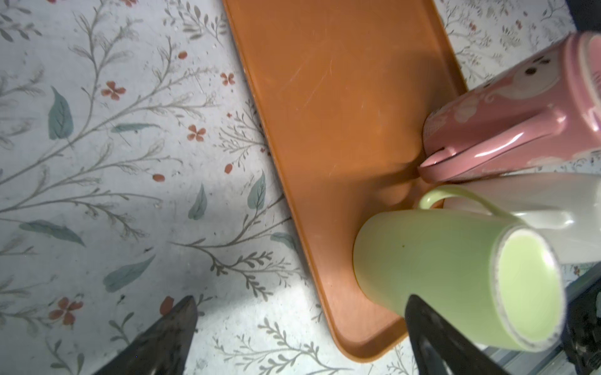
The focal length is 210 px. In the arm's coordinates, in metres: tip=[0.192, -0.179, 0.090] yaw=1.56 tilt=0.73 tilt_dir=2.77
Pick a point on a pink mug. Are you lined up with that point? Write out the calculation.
Pink mug: at (526, 121)
Spot straight below the gripper: (268, 277)
Error right in the image ≈ 0.170 m
Error up in the image ≈ 0.105 m
Image right, in the arm's axes = (cos(yaw), sin(yaw)) = (cos(1.56), sin(1.56)) = (0.011, 1.000)
Image up, in the arm's axes = (-sin(yaw), cos(yaw)) = (-1.000, 0.011)
Move = error right × image right + error up × image up = 0.170 × (0.011, 1.000) + 0.105 × (-1.000, 0.011) = (-0.103, 0.171) m
Goal = tip + move = (0.192, -0.179) + (-0.103, 0.171) = (0.089, -0.008) m
Length of the move = √((-0.103)² + 0.171²) = 0.200 m
Lined up (within 0.02 m)? 0.200 ≥ 0.02, so no
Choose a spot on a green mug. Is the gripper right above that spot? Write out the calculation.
Green mug: at (479, 264)
Spot straight below the gripper: (268, 277)
Error right in the image ≈ 0.089 m
Error up in the image ≈ 0.016 m
Image right, in the arm's axes = (cos(yaw), sin(yaw)) = (cos(1.56), sin(1.56)) = (0.011, 1.000)
Image up, in the arm's axes = (-sin(yaw), cos(yaw)) = (-1.000, 0.011)
Move = error right × image right + error up × image up = 0.089 × (0.011, 1.000) + 0.016 × (-1.000, 0.011) = (-0.015, 0.089) m
Goal = tip + move = (0.192, -0.179) + (-0.015, 0.089) = (0.177, -0.090) m
Length of the move = √((-0.015)² + 0.089²) = 0.090 m
Lined up (within 0.02 m)? 0.090 ≥ 0.02, so no
